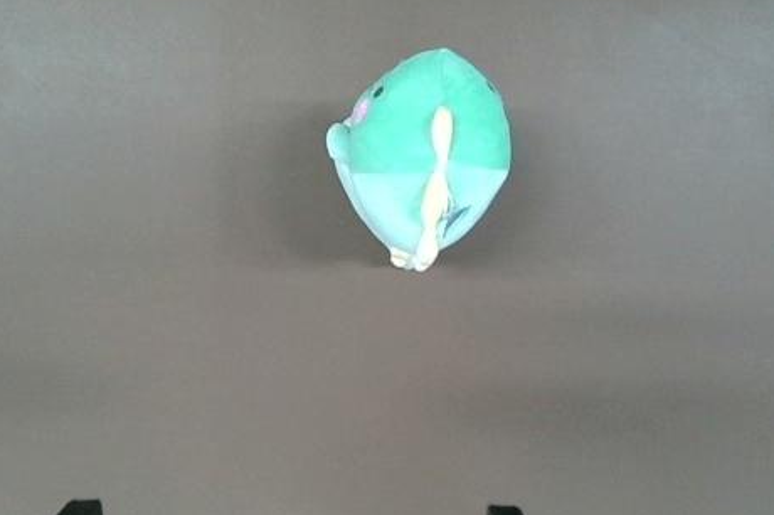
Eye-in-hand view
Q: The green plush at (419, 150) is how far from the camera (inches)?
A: 15.0 inches, roughly.
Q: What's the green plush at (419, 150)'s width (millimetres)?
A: I'd estimate 114 millimetres.
